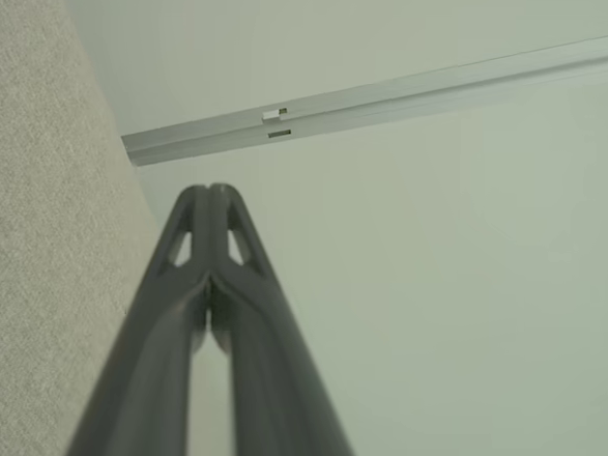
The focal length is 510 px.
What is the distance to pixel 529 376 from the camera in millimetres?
1147

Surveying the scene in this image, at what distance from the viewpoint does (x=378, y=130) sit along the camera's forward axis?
78.0 cm

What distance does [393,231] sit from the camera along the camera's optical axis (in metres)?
0.895

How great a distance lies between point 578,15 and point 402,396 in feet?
2.569

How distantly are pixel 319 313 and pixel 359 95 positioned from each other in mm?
435

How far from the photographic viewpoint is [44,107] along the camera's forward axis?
280 mm

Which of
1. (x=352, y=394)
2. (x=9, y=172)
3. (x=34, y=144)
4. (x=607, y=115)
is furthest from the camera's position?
(x=352, y=394)

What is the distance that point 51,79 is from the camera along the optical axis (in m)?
0.293

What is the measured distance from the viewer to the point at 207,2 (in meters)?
0.629

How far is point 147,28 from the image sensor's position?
2.098 feet

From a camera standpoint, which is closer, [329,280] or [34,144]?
[34,144]

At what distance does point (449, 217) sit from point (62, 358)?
2.373ft

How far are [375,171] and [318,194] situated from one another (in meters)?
0.094

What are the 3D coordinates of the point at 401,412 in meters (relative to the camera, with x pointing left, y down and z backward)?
(-0.201, 0.389, -1.187)

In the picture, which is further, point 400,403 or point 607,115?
point 400,403

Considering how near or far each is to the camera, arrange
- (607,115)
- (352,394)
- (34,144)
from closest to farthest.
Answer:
(34,144) < (607,115) < (352,394)

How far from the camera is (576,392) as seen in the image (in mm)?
1189

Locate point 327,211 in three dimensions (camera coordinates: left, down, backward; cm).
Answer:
(-3.9, -2.9, -86.0)

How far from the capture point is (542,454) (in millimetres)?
1316

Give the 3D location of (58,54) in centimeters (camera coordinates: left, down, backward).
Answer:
(16.5, -11.9, -31.2)

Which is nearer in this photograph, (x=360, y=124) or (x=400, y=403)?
(x=360, y=124)

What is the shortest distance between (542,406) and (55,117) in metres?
1.199

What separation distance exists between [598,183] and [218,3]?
64.7 centimetres
